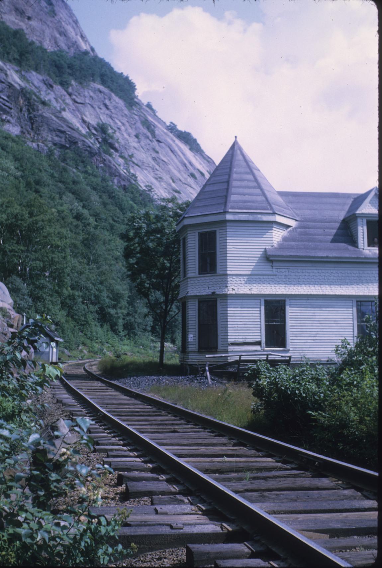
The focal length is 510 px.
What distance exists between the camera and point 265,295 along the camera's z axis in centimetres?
2141

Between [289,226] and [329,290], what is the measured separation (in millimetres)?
3469

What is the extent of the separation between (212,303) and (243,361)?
9.67 feet

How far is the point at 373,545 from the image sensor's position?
3572 mm

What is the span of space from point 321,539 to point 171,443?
421 centimetres

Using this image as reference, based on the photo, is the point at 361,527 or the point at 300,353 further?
the point at 300,353

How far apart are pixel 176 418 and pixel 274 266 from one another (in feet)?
40.7

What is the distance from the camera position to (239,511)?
425 centimetres

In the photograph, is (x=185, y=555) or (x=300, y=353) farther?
(x=300, y=353)

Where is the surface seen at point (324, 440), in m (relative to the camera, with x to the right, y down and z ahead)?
(2.00, 2.33, 7.65)

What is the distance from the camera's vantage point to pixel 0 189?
2170 inches

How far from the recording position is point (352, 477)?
5.37 metres

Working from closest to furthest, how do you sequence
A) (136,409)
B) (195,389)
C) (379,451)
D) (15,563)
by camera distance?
(379,451)
(15,563)
(136,409)
(195,389)

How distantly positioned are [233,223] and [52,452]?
19048 mm

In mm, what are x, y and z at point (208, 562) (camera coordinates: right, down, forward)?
(116, 1821, 3344)

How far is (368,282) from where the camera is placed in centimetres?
2191

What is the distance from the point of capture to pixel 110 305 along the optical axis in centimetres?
6097

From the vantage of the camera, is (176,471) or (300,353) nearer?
(176,471)

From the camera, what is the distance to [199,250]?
22516 millimetres

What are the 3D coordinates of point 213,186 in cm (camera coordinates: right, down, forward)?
(104, -453, 2380)

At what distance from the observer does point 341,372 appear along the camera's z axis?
32.7 feet

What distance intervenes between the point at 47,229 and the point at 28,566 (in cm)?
4784

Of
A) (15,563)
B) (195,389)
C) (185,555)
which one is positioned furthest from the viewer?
(195,389)
